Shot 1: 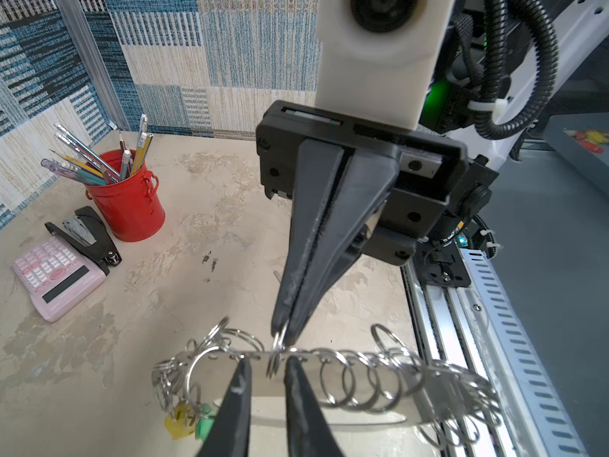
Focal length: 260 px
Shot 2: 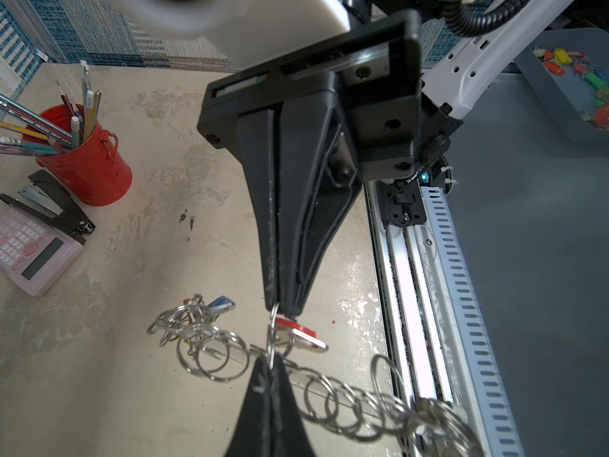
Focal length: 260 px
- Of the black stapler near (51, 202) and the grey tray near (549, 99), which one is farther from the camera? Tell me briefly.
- I'd go with the grey tray.
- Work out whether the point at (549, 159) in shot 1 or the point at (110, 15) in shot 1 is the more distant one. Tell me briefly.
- The point at (549, 159) in shot 1 lies farther out.
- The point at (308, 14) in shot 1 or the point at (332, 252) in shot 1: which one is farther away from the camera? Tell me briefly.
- I'd go with the point at (308, 14) in shot 1.
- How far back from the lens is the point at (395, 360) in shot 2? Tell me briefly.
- Maybe 0.366 m.
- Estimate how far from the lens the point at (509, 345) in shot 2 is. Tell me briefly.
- That's 0.399 m.
